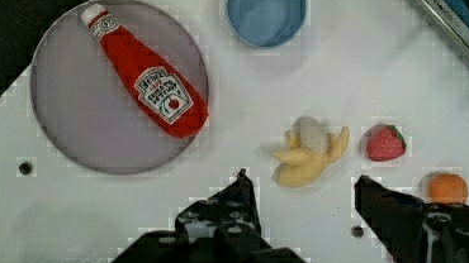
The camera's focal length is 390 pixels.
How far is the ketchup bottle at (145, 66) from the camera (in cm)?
52.6
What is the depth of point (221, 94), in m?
0.583
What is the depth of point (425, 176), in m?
0.594
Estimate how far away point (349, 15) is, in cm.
58.6
